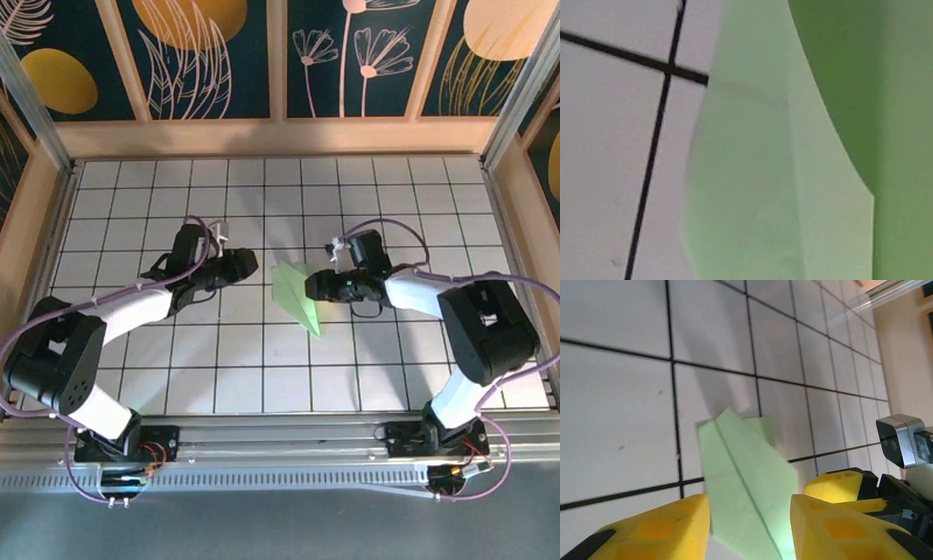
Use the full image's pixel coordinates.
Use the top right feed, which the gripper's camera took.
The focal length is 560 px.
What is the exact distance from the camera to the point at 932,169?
11.8cm

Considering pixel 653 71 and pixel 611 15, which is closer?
pixel 653 71

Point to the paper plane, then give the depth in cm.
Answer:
[840,220], 13.5 cm

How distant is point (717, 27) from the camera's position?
171mm

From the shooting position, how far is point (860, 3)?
13.5 cm

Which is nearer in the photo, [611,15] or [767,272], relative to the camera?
[767,272]

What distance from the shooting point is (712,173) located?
0.554 ft

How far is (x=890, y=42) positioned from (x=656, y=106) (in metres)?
0.089

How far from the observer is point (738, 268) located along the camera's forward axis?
15.9 centimetres

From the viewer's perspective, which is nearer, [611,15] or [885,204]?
[885,204]

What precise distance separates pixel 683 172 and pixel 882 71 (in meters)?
0.076

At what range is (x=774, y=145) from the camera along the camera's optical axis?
0.498 ft

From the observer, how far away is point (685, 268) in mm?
175

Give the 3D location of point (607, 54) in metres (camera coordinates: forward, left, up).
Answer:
(0.213, 0.050, 0.031)

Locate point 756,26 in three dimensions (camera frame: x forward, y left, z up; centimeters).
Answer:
(15.9, -0.3, 3.2)

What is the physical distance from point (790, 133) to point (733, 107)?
0.91 inches

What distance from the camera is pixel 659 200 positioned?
18.7 centimetres

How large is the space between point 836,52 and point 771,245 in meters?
0.054
